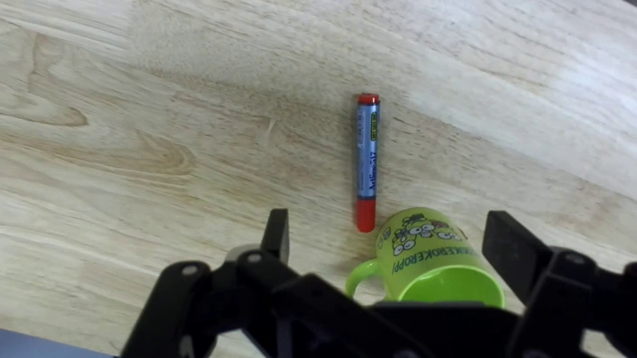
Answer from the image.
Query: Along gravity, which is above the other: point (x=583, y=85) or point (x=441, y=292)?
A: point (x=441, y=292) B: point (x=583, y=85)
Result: A
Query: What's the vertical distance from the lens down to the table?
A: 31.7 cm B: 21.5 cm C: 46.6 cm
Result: A
